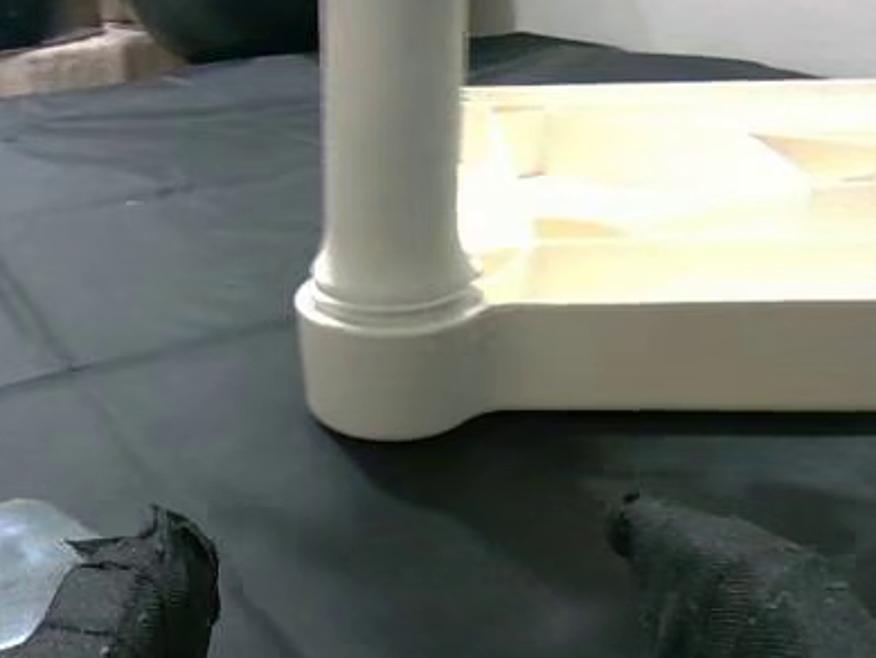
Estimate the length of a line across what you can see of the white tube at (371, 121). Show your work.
Actual size: about 3.4 cm
Edge pixels: (325, 121), (458, 121)
Size in the image = 458 - 325 = 133 px
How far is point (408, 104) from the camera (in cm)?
22.5
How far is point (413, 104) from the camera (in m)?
0.225
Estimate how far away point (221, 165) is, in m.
0.540
